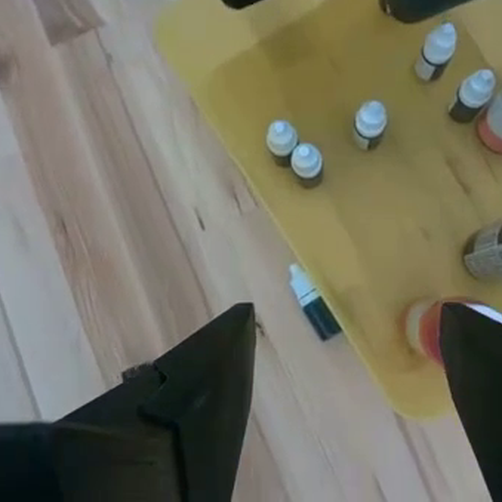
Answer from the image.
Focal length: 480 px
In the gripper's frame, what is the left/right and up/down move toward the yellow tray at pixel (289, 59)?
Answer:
Left 2cm, up 5cm.
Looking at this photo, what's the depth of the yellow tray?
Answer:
Around 32cm.
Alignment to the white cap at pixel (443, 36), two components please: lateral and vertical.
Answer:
Right 7cm, up 7cm.
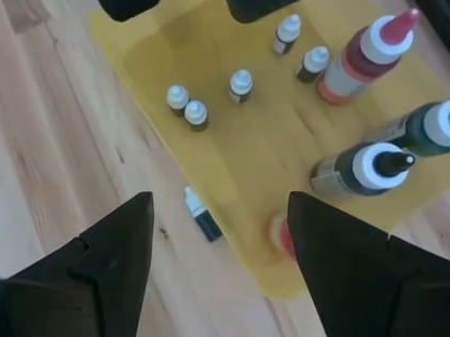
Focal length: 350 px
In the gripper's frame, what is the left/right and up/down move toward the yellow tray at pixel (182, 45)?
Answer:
Left 2cm, up 3cm.
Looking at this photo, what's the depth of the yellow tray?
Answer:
Around 33cm.
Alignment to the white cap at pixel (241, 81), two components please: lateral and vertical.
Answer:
Right 3cm, up 0cm.
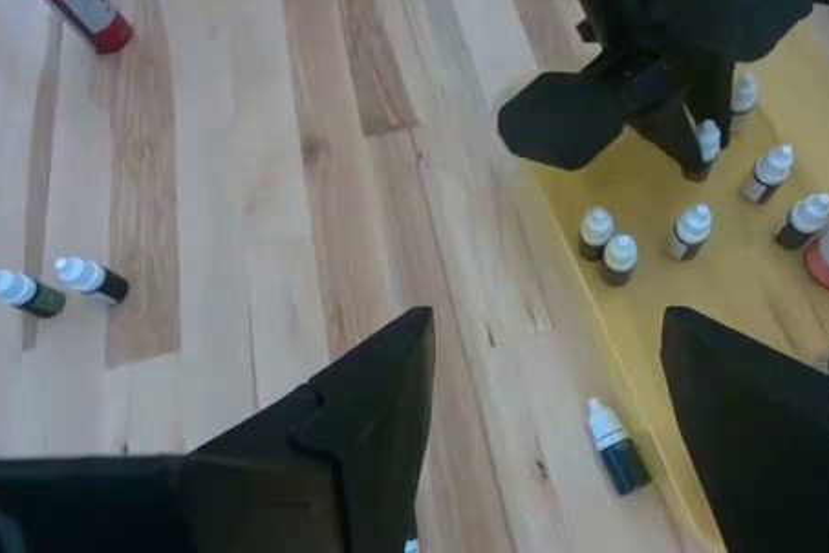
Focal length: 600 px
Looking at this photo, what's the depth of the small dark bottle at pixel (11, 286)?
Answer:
Around 34cm.
